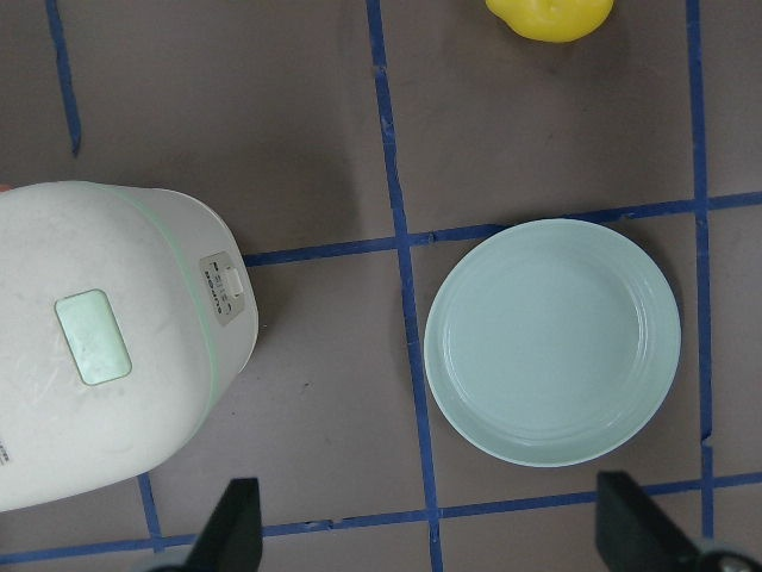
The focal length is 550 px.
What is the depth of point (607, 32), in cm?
42.1
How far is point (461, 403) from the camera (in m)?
0.458
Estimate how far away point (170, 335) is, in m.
0.281
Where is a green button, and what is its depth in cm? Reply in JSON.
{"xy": [86, 315], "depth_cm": 27.0}
